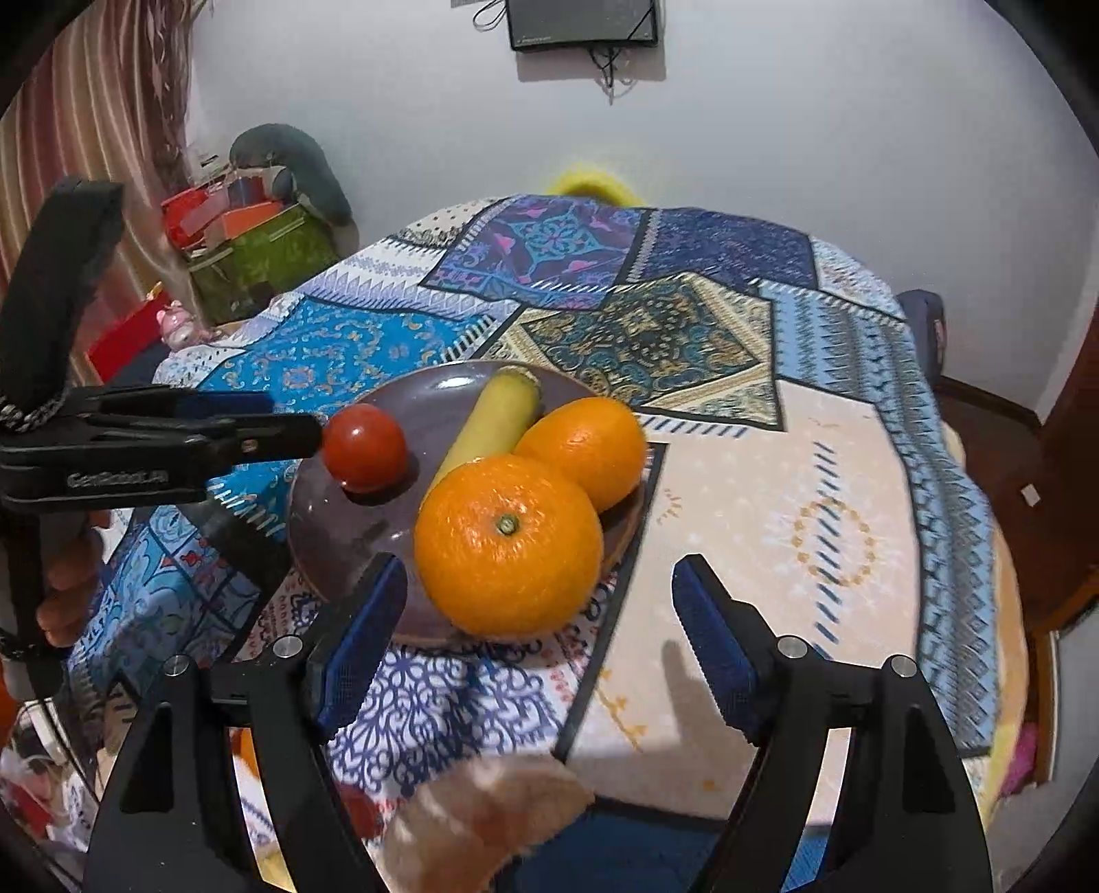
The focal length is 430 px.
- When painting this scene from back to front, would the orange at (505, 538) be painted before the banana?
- No.
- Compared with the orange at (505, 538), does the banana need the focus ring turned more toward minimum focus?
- No.
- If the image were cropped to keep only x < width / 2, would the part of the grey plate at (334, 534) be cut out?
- No.
